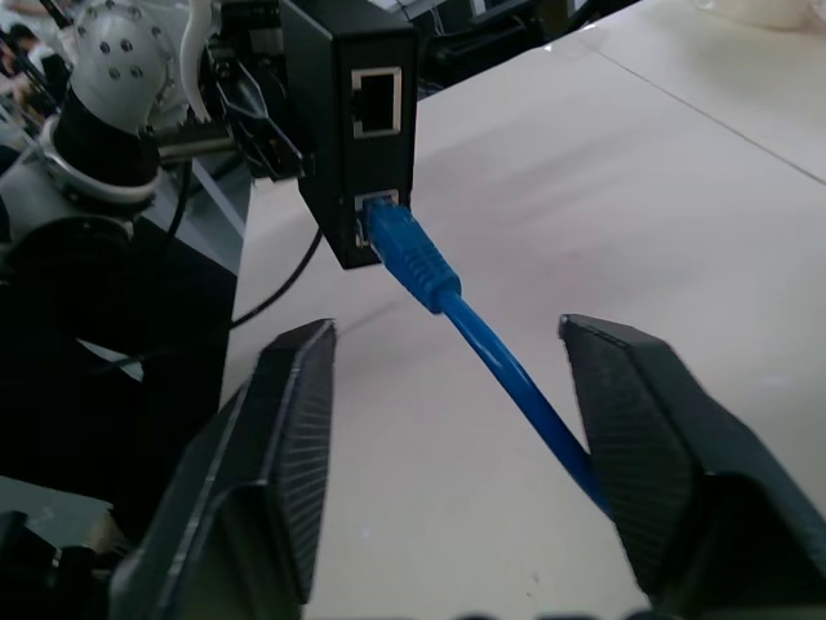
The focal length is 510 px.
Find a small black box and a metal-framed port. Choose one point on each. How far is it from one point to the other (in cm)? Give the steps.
Small black box: pixel (351, 57), depth ≈ 11.3 cm
Metal-framed port: pixel (377, 87), depth ≈ 11.9 cm
Difference in the image plane ≈ 0.7 cm
Depth difference = 11.9 - 11.3 = 0.6 cm
Distance = √(difference in the image plane² + depth difference²) = √(0.7² + 0.6²) = 0.9 cm
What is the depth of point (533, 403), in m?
0.087
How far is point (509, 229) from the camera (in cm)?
36.3
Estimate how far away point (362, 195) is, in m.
0.136
